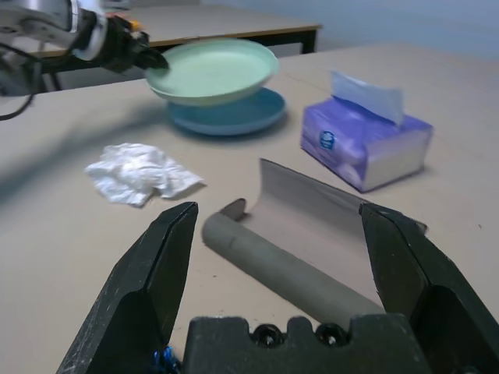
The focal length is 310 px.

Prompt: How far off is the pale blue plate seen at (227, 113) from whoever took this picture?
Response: roughly 49.8 centimeters

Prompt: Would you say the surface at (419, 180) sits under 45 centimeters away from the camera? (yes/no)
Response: yes

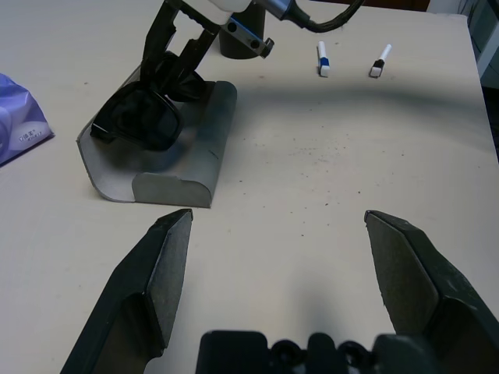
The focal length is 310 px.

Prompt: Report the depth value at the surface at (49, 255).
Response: roughly 18.7 centimeters

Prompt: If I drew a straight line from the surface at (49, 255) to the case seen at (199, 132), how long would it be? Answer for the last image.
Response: roughly 13.0 centimeters

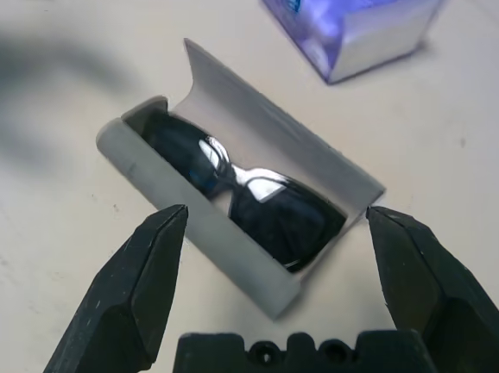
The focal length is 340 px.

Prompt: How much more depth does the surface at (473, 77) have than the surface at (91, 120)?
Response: roughly 5.8 centimeters

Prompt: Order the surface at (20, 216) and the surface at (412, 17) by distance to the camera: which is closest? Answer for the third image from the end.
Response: the surface at (20, 216)

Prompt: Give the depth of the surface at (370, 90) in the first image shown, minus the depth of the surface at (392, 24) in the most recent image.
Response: 6.7 centimeters

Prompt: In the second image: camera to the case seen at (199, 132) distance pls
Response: roughly 23.9 centimeters

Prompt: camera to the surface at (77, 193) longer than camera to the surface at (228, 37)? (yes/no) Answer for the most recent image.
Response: no

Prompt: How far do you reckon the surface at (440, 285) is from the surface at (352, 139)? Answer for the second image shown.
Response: roughly 21.7 centimeters

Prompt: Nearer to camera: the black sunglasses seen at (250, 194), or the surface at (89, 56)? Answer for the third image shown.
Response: the black sunglasses seen at (250, 194)

